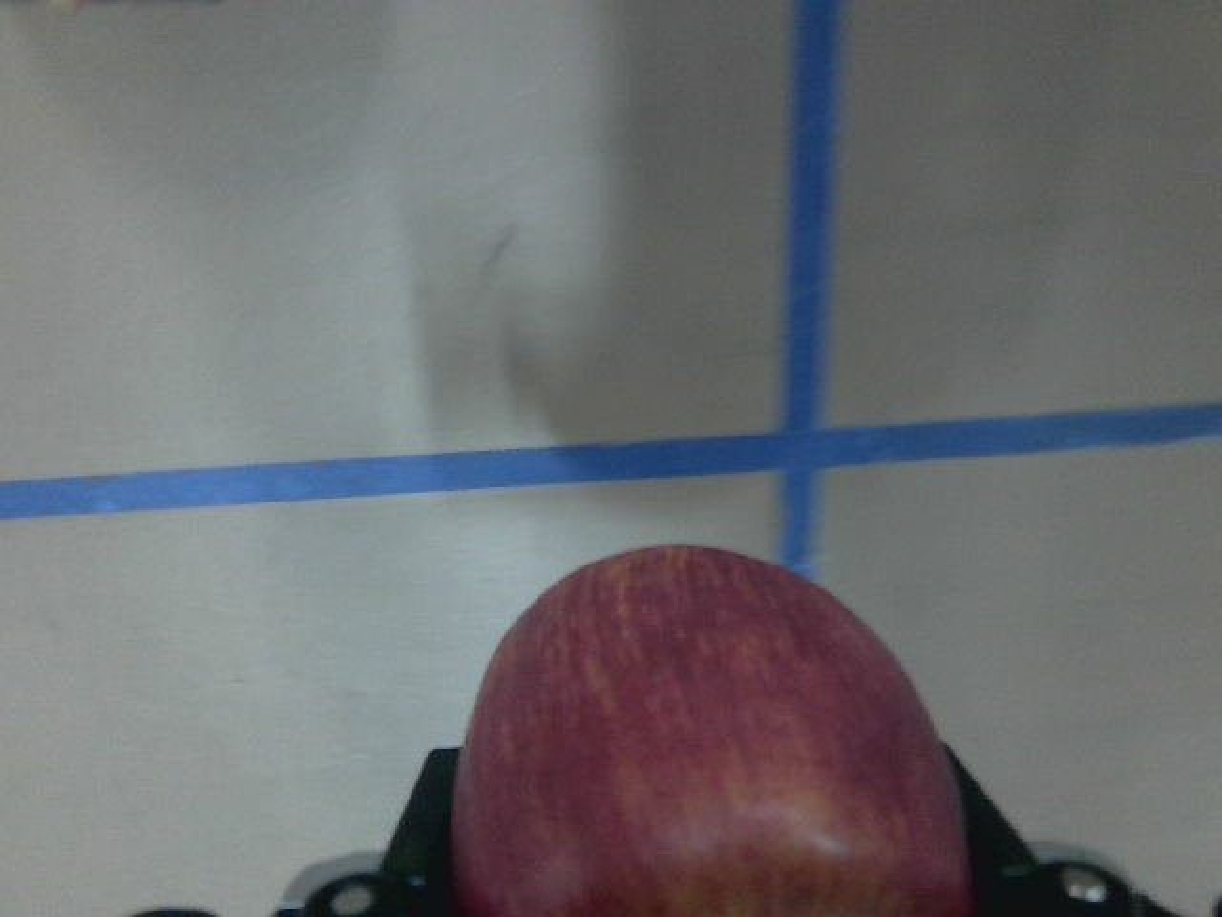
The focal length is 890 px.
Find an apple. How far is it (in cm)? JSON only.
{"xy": [697, 744], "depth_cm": 11.3}
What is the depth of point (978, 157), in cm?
18.6
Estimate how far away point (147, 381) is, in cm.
20.0
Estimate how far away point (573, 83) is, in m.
0.18
